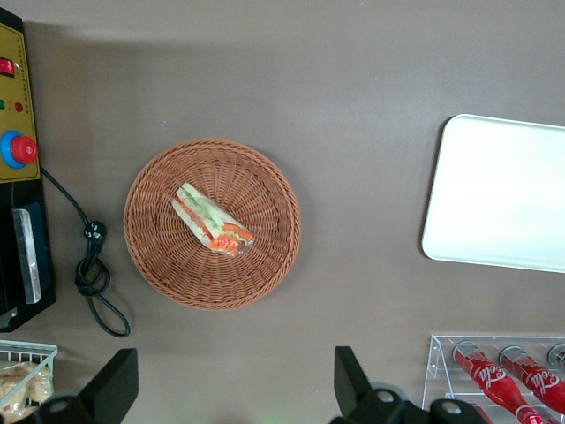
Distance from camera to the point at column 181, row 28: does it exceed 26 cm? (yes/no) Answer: yes
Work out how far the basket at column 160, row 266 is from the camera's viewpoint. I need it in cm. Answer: 59.4 cm
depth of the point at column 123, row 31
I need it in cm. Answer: 56.8 cm
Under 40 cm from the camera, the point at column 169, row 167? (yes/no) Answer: no
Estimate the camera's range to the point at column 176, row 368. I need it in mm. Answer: 670 mm
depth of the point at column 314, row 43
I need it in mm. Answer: 580 mm
